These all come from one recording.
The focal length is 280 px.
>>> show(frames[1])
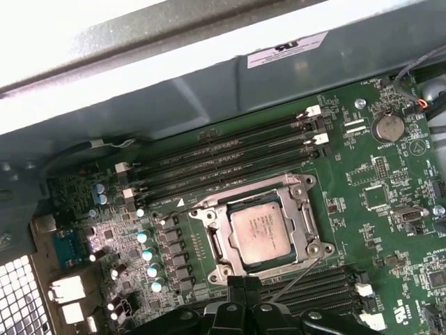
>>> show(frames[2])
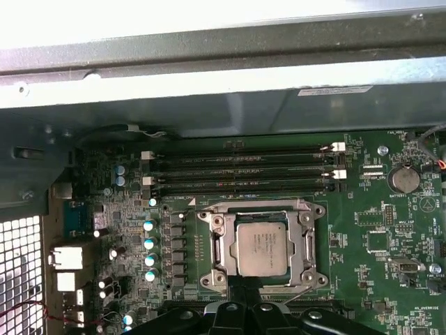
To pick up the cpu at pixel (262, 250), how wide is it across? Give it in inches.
Approximately 1.5 inches.
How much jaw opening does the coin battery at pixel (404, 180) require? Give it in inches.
About 0.9 inches across.
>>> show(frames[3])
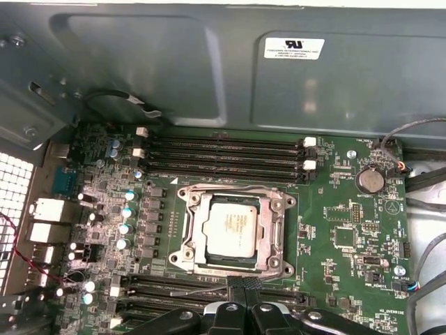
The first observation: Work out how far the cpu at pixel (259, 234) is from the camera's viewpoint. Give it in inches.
8.3 inches from the camera.
